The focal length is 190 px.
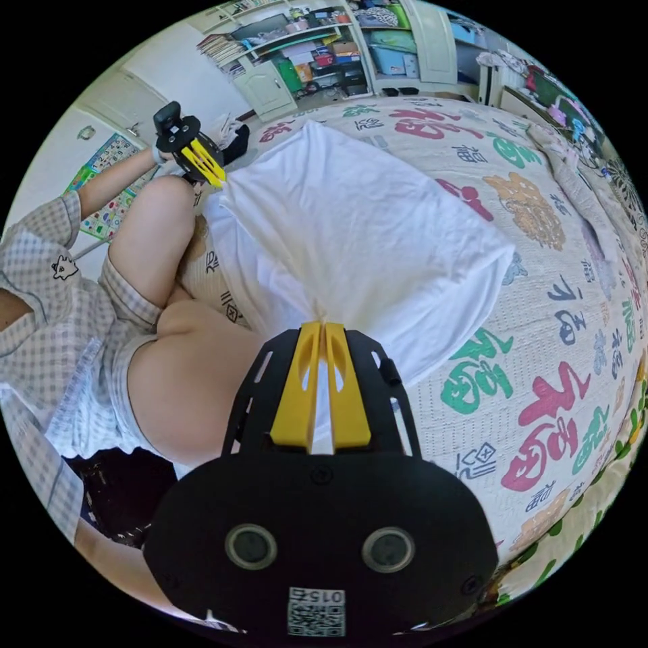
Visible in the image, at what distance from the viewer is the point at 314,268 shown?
254 millimetres

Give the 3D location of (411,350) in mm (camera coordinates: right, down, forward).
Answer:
(100, 26, 205)

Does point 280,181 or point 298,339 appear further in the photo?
point 280,181

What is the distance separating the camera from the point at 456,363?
0.615ft

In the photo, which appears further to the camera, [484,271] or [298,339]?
[484,271]

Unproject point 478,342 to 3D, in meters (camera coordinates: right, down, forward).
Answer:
(0.184, 0.017, 0.183)

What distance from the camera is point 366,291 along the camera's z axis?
227 millimetres

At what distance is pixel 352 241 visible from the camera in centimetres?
24.4

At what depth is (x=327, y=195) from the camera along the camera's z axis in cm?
27.1

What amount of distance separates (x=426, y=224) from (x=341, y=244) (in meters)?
0.12

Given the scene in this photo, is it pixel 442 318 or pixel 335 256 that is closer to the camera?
pixel 442 318

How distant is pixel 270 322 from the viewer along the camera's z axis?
269 mm

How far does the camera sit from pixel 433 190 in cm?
22.3

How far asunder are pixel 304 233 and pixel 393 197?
5.91 inches

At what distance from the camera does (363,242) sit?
240 millimetres

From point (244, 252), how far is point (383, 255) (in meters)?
0.24

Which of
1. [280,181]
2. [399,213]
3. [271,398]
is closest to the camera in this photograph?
[271,398]

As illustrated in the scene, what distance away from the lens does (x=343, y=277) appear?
24.0 cm

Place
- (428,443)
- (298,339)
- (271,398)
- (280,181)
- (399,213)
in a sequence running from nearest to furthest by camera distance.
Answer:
(271,398), (298,339), (428,443), (399,213), (280,181)

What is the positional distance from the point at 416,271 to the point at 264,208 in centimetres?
28.2

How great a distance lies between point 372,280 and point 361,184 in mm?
180

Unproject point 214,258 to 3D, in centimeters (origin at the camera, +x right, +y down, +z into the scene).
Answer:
(-23.0, -14.7, 34.1)

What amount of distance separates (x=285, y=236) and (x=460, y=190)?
302 mm
